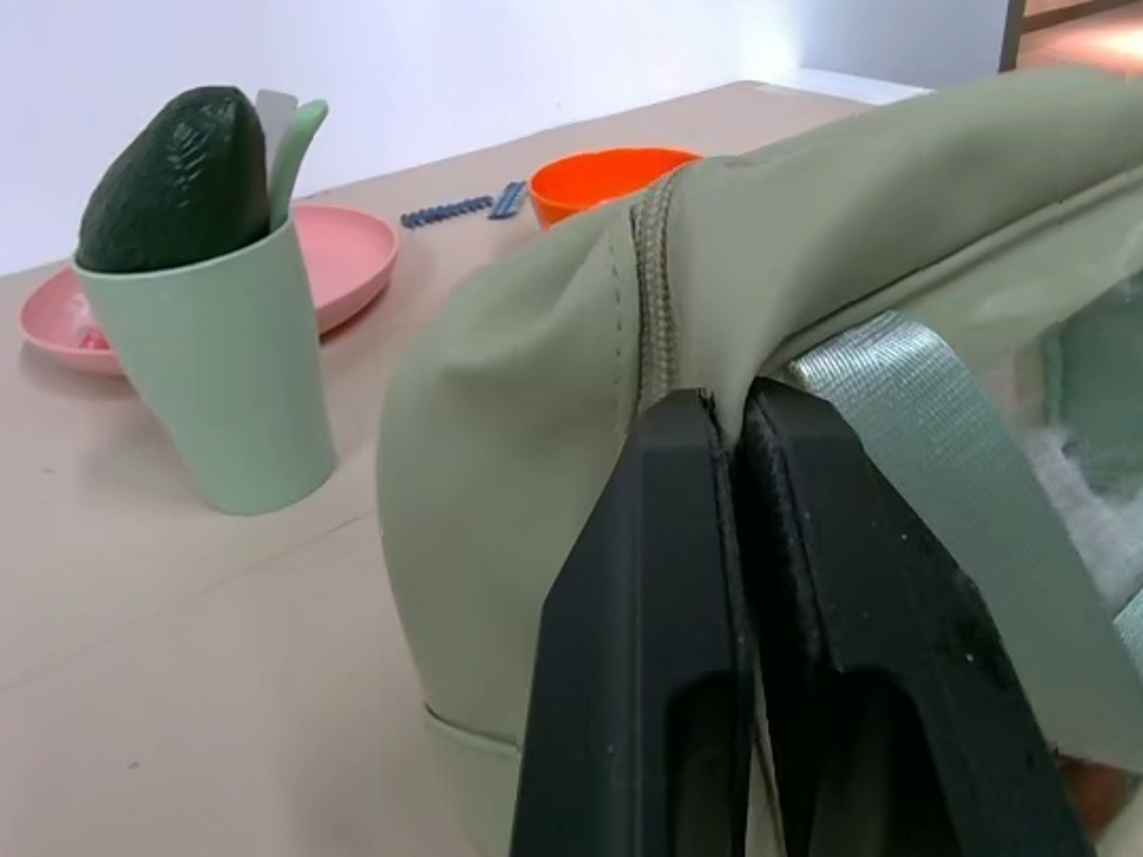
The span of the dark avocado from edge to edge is 55mm.
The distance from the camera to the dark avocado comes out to 264mm.
